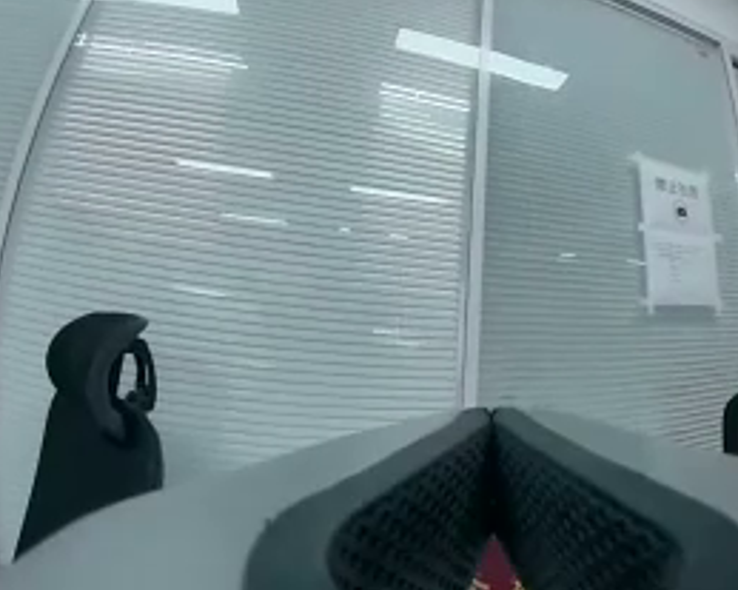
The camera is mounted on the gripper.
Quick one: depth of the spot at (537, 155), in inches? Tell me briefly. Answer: Roughly 41.0 inches.
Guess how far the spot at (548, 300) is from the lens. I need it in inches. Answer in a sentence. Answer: It's 40.0 inches away.
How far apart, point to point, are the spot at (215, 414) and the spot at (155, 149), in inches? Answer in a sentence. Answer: I get 23.0 inches.
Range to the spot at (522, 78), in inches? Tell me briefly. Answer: About 41.5 inches from the camera.
